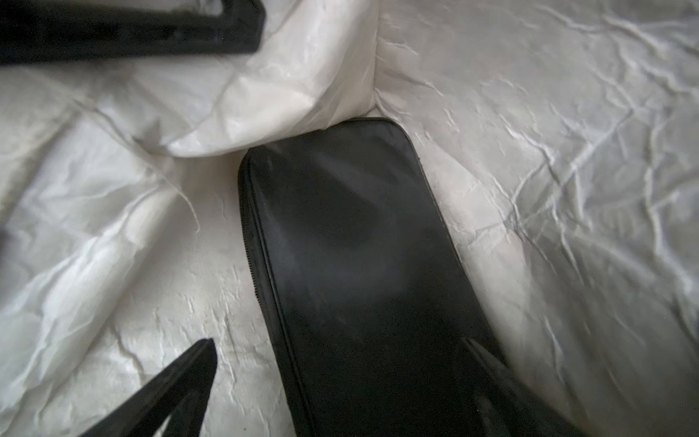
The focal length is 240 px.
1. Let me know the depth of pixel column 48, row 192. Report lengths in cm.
6.4 cm
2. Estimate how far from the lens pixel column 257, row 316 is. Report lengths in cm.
18.3 cm
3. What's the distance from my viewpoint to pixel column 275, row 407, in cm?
17.1 cm
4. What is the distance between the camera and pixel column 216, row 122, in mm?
88 mm
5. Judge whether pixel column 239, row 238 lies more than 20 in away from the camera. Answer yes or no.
no
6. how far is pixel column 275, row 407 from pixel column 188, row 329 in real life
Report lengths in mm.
79 mm
